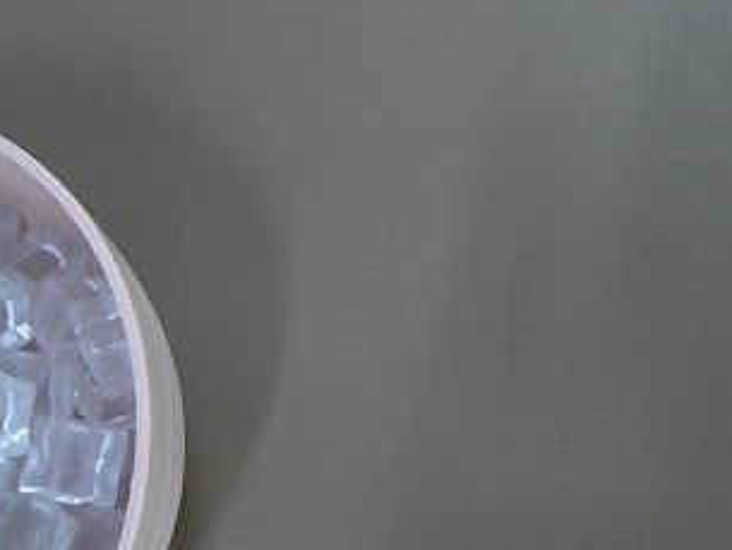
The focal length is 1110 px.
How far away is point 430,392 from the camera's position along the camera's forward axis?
0.368m

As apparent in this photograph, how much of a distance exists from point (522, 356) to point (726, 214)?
0.082 m

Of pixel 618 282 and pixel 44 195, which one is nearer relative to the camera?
pixel 44 195

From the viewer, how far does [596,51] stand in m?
0.379

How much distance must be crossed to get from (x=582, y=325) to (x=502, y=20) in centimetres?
11.3

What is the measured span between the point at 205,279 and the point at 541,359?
12.2 centimetres

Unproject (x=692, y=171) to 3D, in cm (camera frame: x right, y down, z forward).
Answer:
(10.9, -3.5, 36.2)

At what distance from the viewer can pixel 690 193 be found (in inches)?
14.18

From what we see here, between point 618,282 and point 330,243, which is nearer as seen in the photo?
point 618,282

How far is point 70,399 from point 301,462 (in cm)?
7.9

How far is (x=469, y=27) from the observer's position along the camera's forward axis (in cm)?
39.3

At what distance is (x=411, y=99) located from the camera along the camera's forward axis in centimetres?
39.2

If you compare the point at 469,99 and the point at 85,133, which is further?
the point at 85,133

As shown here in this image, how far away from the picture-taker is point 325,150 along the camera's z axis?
1.301ft

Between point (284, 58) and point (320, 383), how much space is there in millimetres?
120

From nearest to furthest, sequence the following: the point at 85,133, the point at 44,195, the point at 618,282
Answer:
the point at 44,195, the point at 618,282, the point at 85,133

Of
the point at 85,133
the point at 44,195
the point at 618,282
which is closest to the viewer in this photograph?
the point at 44,195

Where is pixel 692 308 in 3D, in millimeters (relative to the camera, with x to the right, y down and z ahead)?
(106, 11, 352)

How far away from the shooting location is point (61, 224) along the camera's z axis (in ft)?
1.122

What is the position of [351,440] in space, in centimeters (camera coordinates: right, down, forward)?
(-0.5, 5.5, 37.1)

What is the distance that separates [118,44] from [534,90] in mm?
158

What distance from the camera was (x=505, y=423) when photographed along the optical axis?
36.0 cm

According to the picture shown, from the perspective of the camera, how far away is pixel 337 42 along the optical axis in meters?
0.404
